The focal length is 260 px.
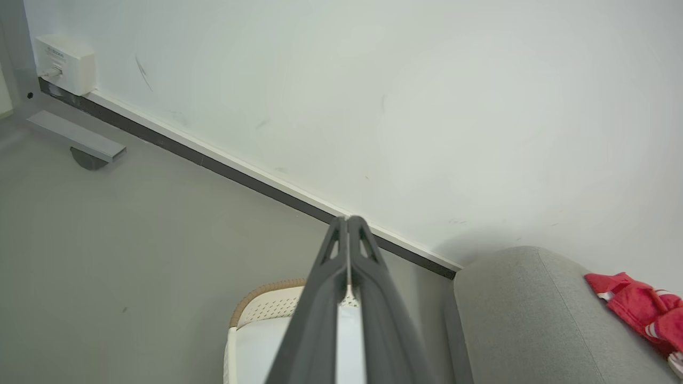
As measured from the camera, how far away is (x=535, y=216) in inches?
26.97

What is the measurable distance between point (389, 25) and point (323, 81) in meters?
0.156

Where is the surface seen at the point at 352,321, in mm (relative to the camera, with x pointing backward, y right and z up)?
(-526, 23, -240)

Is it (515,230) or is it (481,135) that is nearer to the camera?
(481,135)

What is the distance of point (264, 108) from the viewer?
56.7 centimetres

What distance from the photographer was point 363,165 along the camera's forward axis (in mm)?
639

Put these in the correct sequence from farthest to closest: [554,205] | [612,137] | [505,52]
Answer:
[554,205] → [612,137] → [505,52]

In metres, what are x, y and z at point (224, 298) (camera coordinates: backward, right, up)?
(-0.506, -0.230, -0.186)

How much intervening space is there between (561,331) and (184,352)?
0.653 m

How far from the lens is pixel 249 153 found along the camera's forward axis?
2.127 ft

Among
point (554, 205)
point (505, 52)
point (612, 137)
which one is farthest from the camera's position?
point (554, 205)

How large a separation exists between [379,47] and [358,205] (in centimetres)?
38.5

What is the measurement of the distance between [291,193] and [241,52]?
34.3 centimetres

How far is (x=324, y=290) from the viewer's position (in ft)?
0.236

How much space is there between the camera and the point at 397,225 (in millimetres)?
759

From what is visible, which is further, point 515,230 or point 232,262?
point 515,230

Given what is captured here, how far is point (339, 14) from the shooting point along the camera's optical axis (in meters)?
0.444

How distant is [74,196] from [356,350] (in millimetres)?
621

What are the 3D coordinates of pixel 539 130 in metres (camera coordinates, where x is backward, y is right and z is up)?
(-0.538, 0.417, 0.156)

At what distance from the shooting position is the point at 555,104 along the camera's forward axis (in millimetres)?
501

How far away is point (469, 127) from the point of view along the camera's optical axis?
0.551 meters

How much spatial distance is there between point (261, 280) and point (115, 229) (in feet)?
0.969

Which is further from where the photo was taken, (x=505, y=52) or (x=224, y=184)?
(x=224, y=184)
